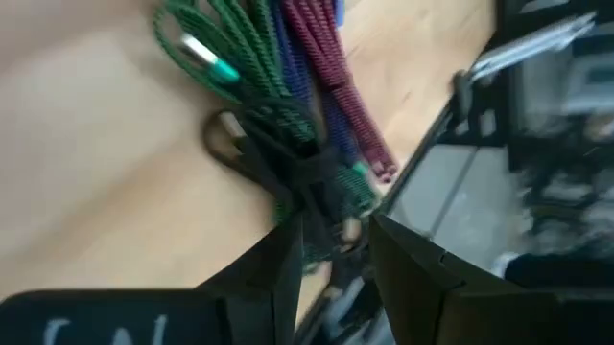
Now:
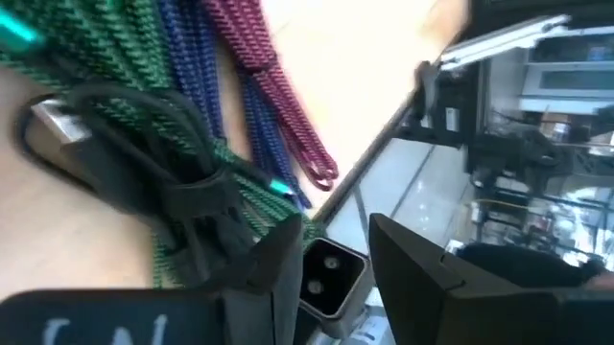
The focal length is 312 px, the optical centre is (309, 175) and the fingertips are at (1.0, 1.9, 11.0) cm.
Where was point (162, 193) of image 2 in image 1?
[286, 168]
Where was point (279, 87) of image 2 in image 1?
[351, 99]
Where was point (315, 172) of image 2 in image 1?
[375, 170]
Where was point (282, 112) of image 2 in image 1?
[352, 118]
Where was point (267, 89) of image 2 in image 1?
[343, 101]
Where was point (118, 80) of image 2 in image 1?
[266, 95]
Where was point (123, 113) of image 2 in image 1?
[264, 114]
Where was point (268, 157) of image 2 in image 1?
[343, 155]
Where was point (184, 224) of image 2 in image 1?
[301, 191]
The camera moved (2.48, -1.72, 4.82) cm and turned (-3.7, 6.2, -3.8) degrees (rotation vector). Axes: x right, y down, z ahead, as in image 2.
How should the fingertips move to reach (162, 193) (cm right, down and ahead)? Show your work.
In image 1: (286, 168)
Lens distortion: small
Without the rotation = (286, 168) rotated by (3.7, -6.2, 3.8) degrees = (253, 145)
Disparity in x = 253 - 162 = 91 px
Pixels from centre = 253 - 309 = -56 px
Depth = (focal length · move right - pixels from centre · move ahead) / disparity = (312 · 2.48 - (-56) · 4.82) / 91 = (773.76 - (-269.92)) / 91 = 1043.68 / 91 = 11.5 cm
Right of the camera = (x - centre x) · depth / focal length = (162 - 309) · 11.5 / 312 = -5.4 cm
Down from the camera = (y - centre y) · depth / focal length = (193 - 175) · 11.5 / 312 = 0.7 cm
Offset = (right, down, depth) - fingertips = (-5.4, 0.7, 11.5) - (1.0, 1.9, 11.0) = (-6.4, -1.2, 0.5) cm
Between the fingers? no
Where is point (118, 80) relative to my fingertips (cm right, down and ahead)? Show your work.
In image 1: (266, 95)
Lens distortion: small
Without the rotation = (266, 95) rotated by (3.7, -6.2, 3.8) degrees = (236, 67)
Disparity in x = 236 - 118 = 118 px
Pixels from centre = 236 - 309 = -73 px
Depth = (focal length · move right - pixels from centre · move ahead) / disparity = (312 · 2.48 - (-73) · 4.82) / 118 = (773.76 - (-351.86)) / 118 = 1125.62 / 118 = 9.5 cm
Right of the camera = (x - centre x) · depth / focal length = (118 - 309) · 9.5 / 312 = -5.8 cm
Down from the camera = (y - centre y) · depth / focal length = (80 - 175) · 9.5 / 312 = -2.9 cm
Offset = (right, down, depth) - fingertips = (-5.8, -2.9, 9.5) - (1.0, 1.9, 11.0) = (-6.8, -4.8, -1.5) cm
Between the fingers? no
